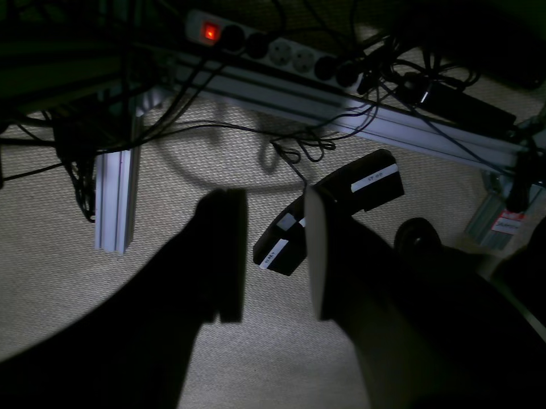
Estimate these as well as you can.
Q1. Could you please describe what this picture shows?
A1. The picture shows a dim view past dark gripper fingers of a black object with pale labels lying on a woven, greyish-beige surface, with metal rails, cables and a power strip around it.

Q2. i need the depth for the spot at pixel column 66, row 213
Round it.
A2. 67 cm

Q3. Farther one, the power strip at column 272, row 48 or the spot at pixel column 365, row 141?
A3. The spot at pixel column 365, row 141

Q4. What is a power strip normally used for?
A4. It is normally used to supply electricity to several devices from a single outlet.

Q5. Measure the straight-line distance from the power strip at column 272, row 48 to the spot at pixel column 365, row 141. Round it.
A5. 26 cm

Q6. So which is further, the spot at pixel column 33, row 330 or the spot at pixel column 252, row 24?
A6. The spot at pixel column 33, row 330

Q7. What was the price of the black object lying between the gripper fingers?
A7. The photo cannot tell.

